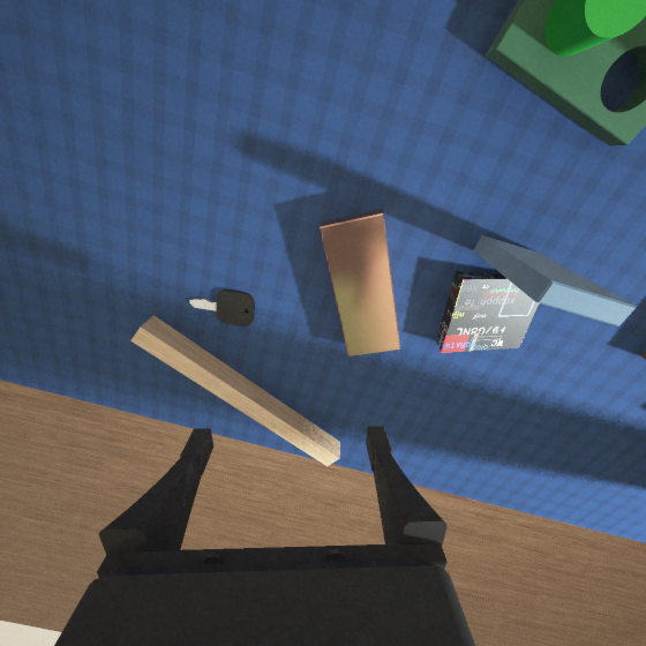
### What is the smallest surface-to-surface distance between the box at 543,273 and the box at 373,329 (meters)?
Approx. 0.053 m.

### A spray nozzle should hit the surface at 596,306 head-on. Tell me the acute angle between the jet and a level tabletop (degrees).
Approx. 90 deg.

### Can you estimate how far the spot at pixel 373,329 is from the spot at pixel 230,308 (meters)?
Approx. 0.104 m.

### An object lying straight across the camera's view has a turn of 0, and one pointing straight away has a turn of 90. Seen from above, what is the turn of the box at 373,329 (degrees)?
Approx. 77 deg.

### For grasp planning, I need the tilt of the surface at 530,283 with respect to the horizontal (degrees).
Approx. 90 deg.

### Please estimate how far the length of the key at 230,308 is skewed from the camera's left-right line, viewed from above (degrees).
Approx. 8 deg.

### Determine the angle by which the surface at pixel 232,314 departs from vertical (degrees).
Approx. 90 deg.

